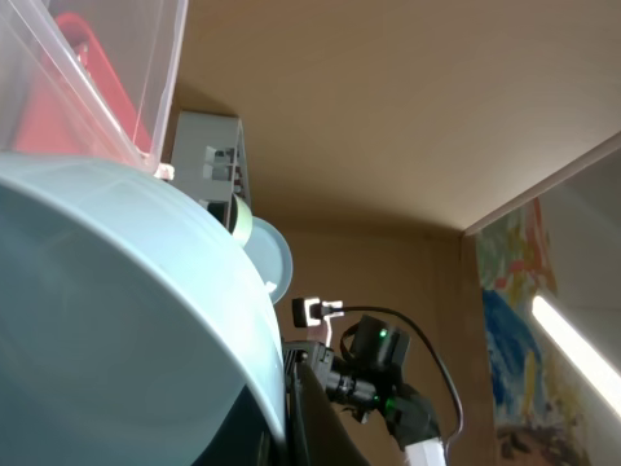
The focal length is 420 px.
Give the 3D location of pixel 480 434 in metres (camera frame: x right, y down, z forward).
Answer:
(0.434, 0.516, 1.094)

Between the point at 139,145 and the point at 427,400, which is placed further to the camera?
the point at 427,400

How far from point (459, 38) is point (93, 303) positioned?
0.548m

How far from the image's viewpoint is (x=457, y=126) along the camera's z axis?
714 millimetres

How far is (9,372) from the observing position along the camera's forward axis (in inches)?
4.90

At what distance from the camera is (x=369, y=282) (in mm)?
1207

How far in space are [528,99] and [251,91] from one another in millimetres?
415

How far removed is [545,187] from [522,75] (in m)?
0.376

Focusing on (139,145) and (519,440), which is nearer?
(139,145)

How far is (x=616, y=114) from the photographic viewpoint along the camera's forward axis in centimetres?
66.3

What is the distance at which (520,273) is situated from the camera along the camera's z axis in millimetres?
2803

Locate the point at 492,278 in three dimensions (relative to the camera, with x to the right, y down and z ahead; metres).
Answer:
(1.183, 0.300, 2.807)

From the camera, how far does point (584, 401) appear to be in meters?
2.590

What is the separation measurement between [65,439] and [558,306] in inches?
119.13

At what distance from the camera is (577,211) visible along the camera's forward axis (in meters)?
2.763

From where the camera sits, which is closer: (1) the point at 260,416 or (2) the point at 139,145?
(1) the point at 260,416

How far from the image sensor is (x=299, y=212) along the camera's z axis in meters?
1.115

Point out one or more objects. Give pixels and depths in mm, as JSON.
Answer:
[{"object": "bowl", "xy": [42, 311], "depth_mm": 122}]
